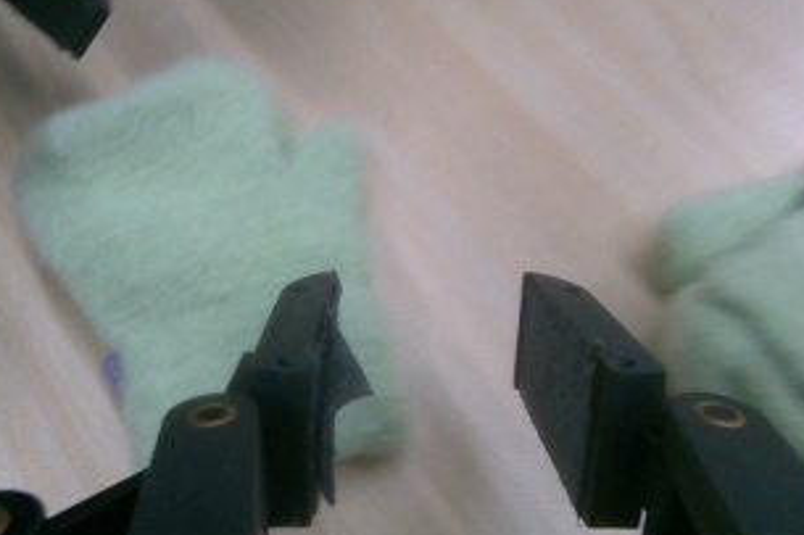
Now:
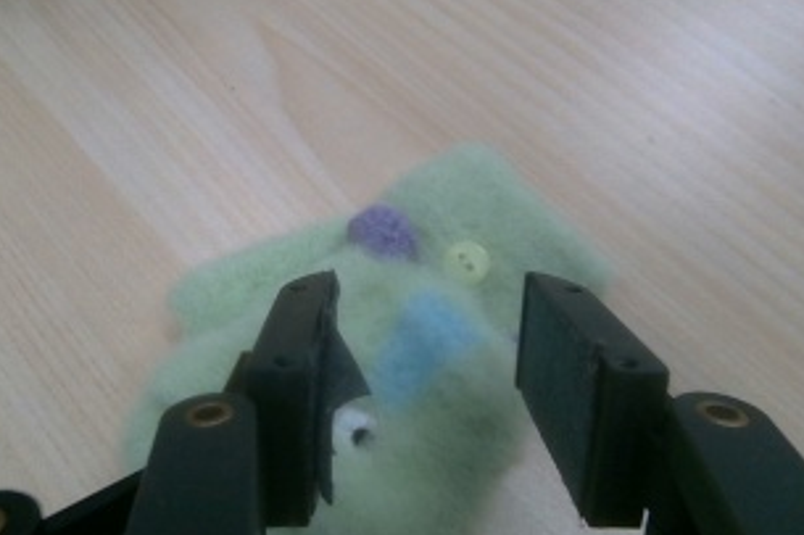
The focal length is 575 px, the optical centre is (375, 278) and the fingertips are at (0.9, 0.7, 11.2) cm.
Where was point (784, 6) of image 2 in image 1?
out of view
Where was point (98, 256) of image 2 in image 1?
[549, 189]
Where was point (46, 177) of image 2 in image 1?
[489, 116]
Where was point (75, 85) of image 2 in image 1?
[497, 39]
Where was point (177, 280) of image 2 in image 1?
[624, 218]
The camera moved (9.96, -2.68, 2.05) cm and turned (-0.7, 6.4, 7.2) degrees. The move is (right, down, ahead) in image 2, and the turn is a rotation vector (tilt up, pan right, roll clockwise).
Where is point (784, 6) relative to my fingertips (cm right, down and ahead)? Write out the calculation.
Same point in image 1: out of view, so can't triangulate
Depth by eye ≈ 20.6 cm
Right of the camera ≈ 14.8 cm
Down from the camera ≈ -9.9 cm
Offset = (right, down, depth) - fingertips = (14.8, -9.9, 20.6) - (0.9, 0.7, 11.2) = (13.9, -10.6, 9.4) cm
Between the fingers? no
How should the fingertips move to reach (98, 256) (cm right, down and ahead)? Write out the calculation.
Same point in image 1: (549, 189)
Lens distortion: small
Corrected for the turn = (549, 189) rotated by (0.7, -6.4, -7.2) degrees = (469, 168)
Shift in x = 469 - 98 = 371 px
Pixels from centre = 469 - 375 = 94 px
Depth = (focal length × move right - pixels from centre × move ahead) / shift = (575 × 9.96 - 94 × 2.05) / 371 = (5727 - 192.7) / 371 = 5534.3 / 371 = 14.9 cm
Right of the camera = (x - centre x) × depth / focal length = (98 - 375) × 14.9 / 575 = -7.2 cm
Down from the camera = (y - centre y) × depth / focal length = (256 - 278) × 14.9 / 575 = -0.6 cm
Offset = (right, down, depth) - fingertips = (-7.2, -0.6, 14.9) - (0.9, 0.7, 11.2) = (-8.1, -1.3, 3.7) cm
Between the fingers? no
